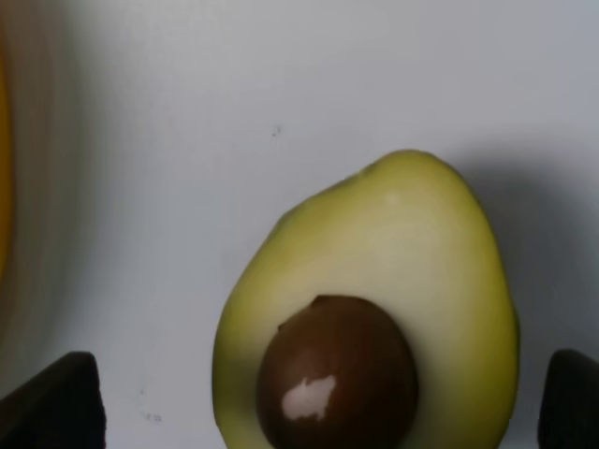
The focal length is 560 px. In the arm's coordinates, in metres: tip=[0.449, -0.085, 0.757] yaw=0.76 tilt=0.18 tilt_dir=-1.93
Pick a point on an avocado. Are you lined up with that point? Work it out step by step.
Avocado: at (374, 318)
Spot straight below the gripper: (319, 373)
Offset right in the image ≈ 0.011 m
Offset up in the image ≈ 0.019 m
Image right, in the arm's axes = (cos(yaw), sin(yaw)) = (cos(0.76), sin(0.76)) = (0.725, 0.689)
Image up, in the arm's axes = (-sin(yaw), cos(yaw)) = (-0.689, 0.725)
Move = offset right * image right + offset up * image up = 0.011 * (0.725, 0.689) + 0.019 * (-0.689, 0.725) = (-0.005, 0.021) m
New position = tip + move = (0.449, -0.085) + (-0.005, 0.021) = (0.444, -0.064) m
Length of the move = sqrt((-0.005)^2 + 0.021^2) = 0.022 m
Lined up (within 0.02 m)? 0.022 >= 0.02, so no
